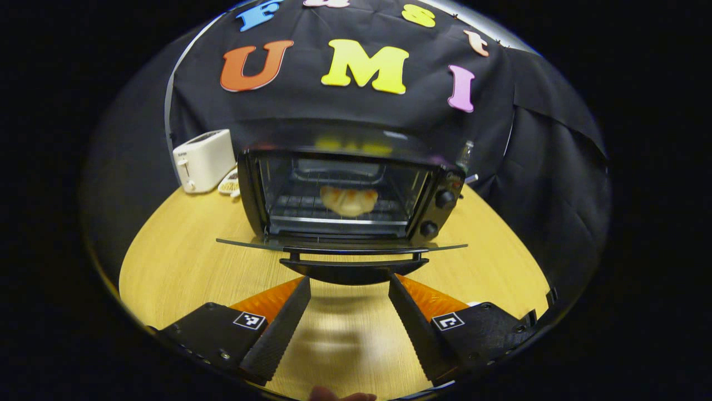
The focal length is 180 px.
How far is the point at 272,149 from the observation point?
0.609 ft

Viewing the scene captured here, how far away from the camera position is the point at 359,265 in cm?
14.5

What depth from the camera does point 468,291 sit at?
22.8 cm

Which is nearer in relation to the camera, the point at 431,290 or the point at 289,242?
the point at 431,290

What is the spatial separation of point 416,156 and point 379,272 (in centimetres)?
17.5

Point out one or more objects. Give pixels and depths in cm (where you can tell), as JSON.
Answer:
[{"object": "worktop", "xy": [178, 268]}, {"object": "door handle", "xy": [354, 266], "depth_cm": 14.3}, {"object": "electric oven", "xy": [311, 141], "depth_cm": 22.1}]

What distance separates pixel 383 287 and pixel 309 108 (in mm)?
646

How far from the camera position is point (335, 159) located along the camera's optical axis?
20.1 centimetres

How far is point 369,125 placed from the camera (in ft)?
1.994

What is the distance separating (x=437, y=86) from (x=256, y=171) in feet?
2.506

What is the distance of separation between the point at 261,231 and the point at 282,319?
0.685 ft

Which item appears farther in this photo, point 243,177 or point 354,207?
point 354,207

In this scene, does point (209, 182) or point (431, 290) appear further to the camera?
point (209, 182)

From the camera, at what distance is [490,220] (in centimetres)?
41.5

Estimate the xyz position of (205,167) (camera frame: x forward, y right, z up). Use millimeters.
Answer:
(324, -381, 107)

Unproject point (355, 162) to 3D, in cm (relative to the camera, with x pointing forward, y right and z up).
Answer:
(20.6, 0.1, 5.6)

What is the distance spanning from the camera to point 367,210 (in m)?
0.279

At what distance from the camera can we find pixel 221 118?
1.504ft
